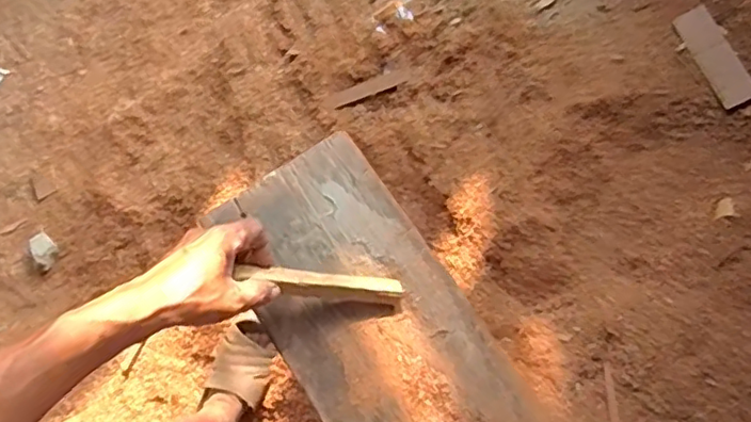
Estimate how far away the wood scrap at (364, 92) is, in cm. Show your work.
Endpoints: (329, 103), (409, 74)
Real span ≈ 16.0 cm
Span in pixels = √((409 - 329)² + (103 - 74)²) = 85 px
Focal length ≈ 630 px
Distance from the camera = focal length × real span / span in pixels = 630 × 16.0 / 85 = 118.6 cm
